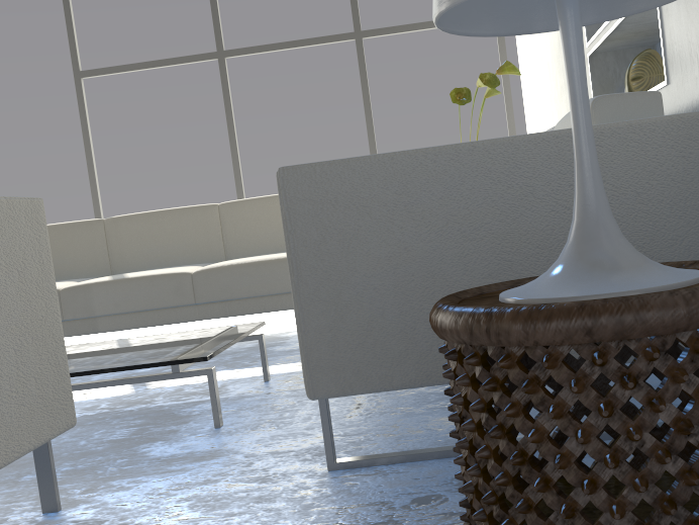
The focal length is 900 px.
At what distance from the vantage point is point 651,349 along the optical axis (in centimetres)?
94

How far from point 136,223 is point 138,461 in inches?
97.5

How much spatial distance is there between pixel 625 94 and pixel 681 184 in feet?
0.70

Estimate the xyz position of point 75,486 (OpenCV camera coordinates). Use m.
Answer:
(-0.57, 0.47, 1.91)

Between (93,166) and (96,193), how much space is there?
19cm

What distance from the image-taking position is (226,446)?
2.07 m

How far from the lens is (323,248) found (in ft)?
5.45

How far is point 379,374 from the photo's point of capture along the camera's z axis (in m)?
1.66

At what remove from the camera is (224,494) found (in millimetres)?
1685

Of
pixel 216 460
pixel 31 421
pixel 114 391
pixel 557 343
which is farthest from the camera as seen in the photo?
pixel 114 391

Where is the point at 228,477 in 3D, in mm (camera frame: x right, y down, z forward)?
(-240, 430, 1796)

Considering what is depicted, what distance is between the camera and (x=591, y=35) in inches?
113

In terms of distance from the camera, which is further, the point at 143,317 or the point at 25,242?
the point at 143,317

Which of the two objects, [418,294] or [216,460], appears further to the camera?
[216,460]

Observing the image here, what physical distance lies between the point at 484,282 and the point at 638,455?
432 mm

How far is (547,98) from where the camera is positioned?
400cm

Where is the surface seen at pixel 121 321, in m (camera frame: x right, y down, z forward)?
(-0.95, 0.25, 3.80)

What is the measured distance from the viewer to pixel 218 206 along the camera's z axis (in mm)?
4345

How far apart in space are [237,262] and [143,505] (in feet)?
6.92

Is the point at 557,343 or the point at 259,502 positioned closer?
the point at 557,343

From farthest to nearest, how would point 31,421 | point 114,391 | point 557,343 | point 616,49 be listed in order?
point 114,391, point 616,49, point 31,421, point 557,343

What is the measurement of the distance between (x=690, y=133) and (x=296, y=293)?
771 millimetres

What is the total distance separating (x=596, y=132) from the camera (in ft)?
5.24
